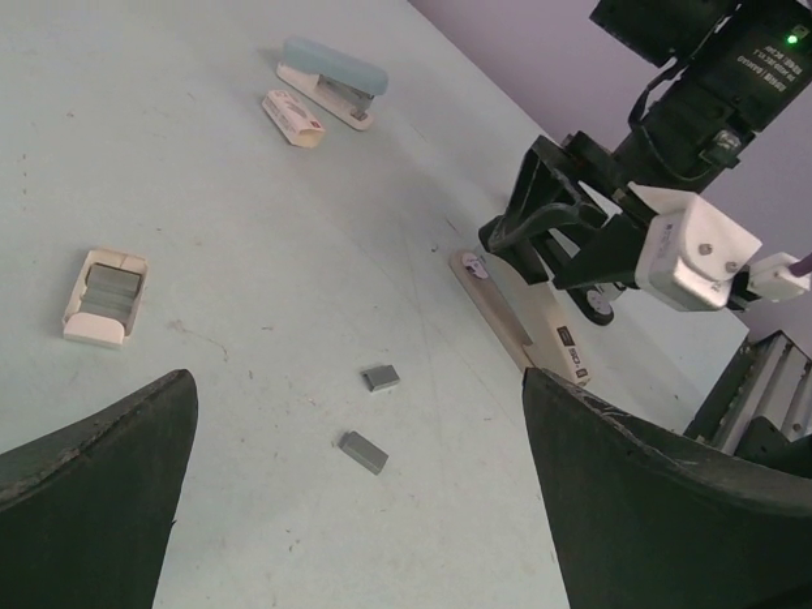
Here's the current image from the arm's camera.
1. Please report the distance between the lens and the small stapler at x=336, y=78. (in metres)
0.520
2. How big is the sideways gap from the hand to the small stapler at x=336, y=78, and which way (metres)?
left 0.024
